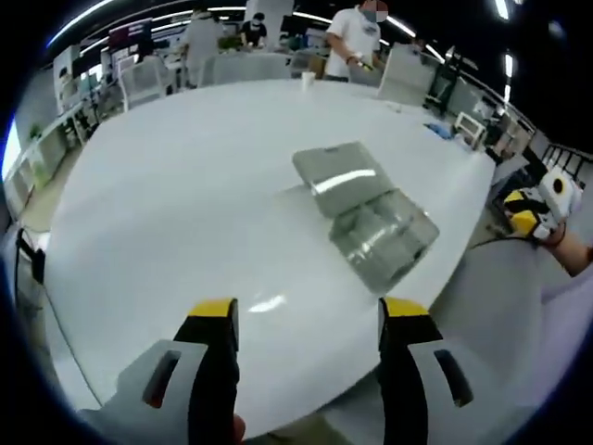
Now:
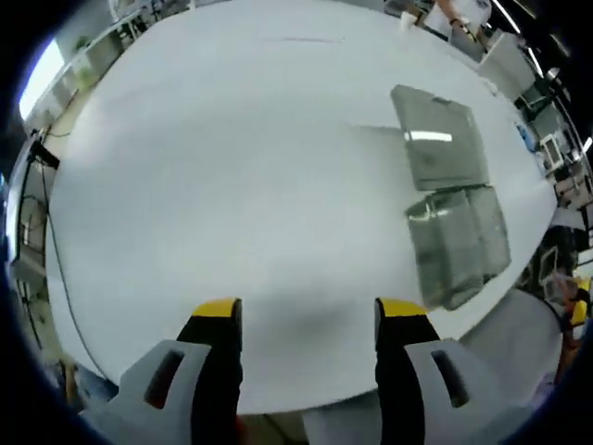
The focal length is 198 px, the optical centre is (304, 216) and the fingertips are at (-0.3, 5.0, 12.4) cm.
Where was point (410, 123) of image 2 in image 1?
[311, 179]
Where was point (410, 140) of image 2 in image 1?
[316, 193]
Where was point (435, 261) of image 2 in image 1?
[364, 260]
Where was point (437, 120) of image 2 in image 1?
[334, 165]
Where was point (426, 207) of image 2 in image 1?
[341, 228]
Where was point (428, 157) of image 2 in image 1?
[333, 196]
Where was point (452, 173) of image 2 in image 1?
[359, 198]
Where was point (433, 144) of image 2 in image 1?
[335, 187]
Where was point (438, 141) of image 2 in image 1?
[339, 183]
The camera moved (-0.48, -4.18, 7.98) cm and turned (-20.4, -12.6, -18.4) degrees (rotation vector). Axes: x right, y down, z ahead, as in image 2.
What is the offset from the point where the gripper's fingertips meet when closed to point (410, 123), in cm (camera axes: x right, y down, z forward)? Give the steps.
Same point in image 1: (311, 179)
Lens distortion: too large to triangulate
Estimated depth ≈ 16.4 cm
Right of the camera ≈ 10.7 cm
Down from the camera ≈ -9.4 cm
Offset = (right, down, depth) - fingertips = (10.7, -9.4, 16.4) - (-0.3, 5.0, 12.4) = (11.0, -14.4, 4.0) cm
Is that point where the fingertips would close? no
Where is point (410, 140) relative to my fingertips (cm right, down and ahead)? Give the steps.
Same point in image 1: (316, 193)
Lens distortion: too large to triangulate
Estimated depth ≈ 16.4 cm
Right of the camera ≈ 10.5 cm
Down from the camera ≈ -7.4 cm
Offset = (right, down, depth) - fingertips = (10.5, -7.4, 16.4) - (-0.3, 5.0, 12.4) = (10.8, -12.4, 4.0) cm
Is that point where the fingertips would close? no
